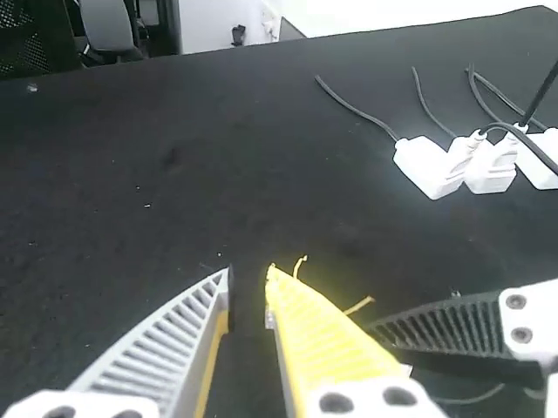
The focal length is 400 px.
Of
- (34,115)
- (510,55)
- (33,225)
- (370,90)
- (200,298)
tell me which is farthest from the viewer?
(510,55)

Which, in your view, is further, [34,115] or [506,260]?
[34,115]

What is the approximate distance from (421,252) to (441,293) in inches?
1.21

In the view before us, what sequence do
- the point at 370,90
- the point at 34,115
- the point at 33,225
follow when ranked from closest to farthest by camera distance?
the point at 33,225 < the point at 34,115 < the point at 370,90

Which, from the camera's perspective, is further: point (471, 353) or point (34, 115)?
point (34, 115)

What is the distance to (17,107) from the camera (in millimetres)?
336

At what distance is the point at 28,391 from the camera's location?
18.6cm

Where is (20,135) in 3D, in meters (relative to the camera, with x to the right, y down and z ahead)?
(-0.193, -0.053, 0.309)

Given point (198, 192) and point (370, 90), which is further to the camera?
point (370, 90)

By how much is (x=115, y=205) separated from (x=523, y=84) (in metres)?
0.415

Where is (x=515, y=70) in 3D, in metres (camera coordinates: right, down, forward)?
(0.268, -0.144, 0.431)

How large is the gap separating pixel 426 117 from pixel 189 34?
1.080 meters

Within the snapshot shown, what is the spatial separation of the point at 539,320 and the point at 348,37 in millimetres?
419

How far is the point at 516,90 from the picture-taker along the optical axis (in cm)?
40.4

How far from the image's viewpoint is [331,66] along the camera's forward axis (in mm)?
416

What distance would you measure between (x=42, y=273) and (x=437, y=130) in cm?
32.2

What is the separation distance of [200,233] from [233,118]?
12.9cm

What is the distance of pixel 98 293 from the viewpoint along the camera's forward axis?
8.74 inches

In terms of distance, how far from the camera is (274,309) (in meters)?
0.102

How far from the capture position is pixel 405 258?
0.839 ft

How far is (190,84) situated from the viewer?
376 mm

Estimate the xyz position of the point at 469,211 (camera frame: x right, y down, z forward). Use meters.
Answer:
(0.145, 0.005, 0.289)

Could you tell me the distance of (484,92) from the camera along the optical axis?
39.8 cm
